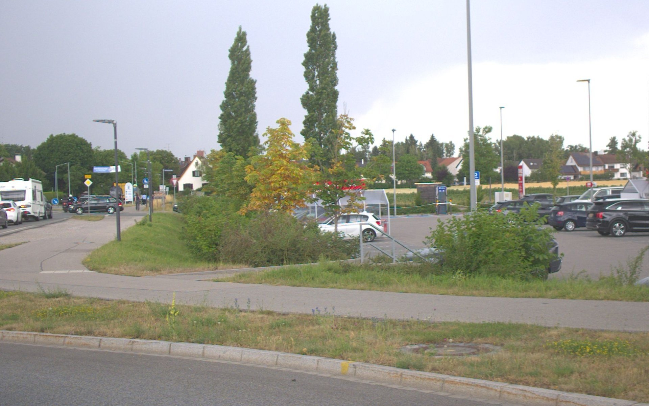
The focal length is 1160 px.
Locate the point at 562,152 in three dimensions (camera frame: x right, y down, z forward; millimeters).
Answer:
(14912, -2853, 71796)

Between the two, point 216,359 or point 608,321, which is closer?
point 216,359

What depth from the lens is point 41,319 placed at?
1461 centimetres

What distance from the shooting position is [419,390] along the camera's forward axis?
9.33 m

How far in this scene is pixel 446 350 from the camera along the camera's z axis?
449 inches

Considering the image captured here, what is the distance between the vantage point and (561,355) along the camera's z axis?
1055cm

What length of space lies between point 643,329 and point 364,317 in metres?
3.40

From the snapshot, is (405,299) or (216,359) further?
(405,299)

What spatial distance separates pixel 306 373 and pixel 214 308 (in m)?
4.71

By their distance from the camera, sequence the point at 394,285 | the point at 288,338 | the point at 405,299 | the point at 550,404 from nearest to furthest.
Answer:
the point at 550,404 < the point at 288,338 < the point at 405,299 < the point at 394,285

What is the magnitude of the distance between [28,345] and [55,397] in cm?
409

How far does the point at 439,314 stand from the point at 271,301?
3250mm

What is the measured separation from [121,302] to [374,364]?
24.5 feet

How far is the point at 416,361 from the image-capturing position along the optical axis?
10167 millimetres

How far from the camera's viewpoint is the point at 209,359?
452 inches

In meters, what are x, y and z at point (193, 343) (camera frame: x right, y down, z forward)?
(-1.33, 1.48, 11.94)

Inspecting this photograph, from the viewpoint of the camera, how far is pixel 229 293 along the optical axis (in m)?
17.9

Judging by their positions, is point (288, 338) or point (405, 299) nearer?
point (288, 338)

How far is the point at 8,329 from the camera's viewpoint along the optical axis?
13868 mm

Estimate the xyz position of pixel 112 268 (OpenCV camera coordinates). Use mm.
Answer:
(-4512, 1484, 24846)

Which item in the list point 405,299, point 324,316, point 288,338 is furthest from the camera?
point 405,299

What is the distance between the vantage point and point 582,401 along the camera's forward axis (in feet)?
26.7

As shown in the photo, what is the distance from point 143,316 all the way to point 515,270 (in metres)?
8.16
